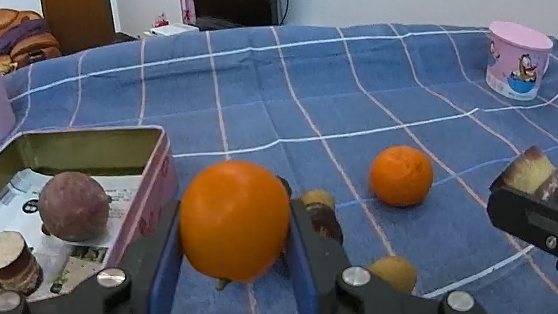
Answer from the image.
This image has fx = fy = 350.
- From the camera's perspective, is 'to the left of the orange @ (235, 204)' a wrong description of where the pink cup @ (518, 61) is?
- yes
- From the camera's view, which side of the orange @ (235, 204) should you push, right or left, to slide it toward the pink cup @ (518, 61)?
- left
- If you crop this photo from the bottom edge upward, is the orange @ (235, 204) the last of the two to be cut away, compared with the pink cup @ (518, 61)?
- no
